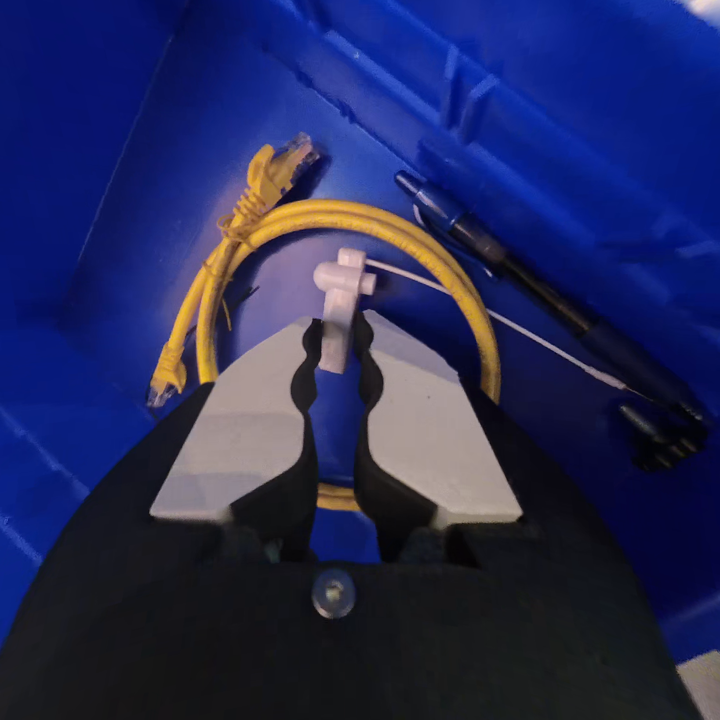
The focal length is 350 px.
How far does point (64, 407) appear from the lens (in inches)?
6.59

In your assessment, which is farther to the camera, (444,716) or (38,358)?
(38,358)

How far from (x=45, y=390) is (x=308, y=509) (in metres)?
0.172

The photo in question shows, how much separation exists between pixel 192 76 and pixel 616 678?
0.700ft

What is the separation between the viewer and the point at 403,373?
0.097 metres

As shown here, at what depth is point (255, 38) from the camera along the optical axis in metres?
0.130

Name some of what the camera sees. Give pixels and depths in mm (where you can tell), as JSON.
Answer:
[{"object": "yellow cable", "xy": [371, 217]}, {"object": "blue bin", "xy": [52, 108], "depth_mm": 125}]

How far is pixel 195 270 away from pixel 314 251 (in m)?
0.062

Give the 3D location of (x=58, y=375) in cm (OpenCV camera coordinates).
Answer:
(-16.0, 0.8, 17.7)

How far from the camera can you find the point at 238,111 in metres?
0.143

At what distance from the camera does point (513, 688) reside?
44mm

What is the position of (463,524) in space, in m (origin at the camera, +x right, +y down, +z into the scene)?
(0.018, 0.028, 0.064)

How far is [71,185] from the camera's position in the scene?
0.151 metres

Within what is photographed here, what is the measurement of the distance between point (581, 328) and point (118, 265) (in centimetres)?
21.2

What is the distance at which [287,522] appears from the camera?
73mm

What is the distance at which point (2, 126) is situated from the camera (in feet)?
0.383

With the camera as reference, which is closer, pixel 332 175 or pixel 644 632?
pixel 644 632

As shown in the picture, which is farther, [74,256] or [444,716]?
[74,256]
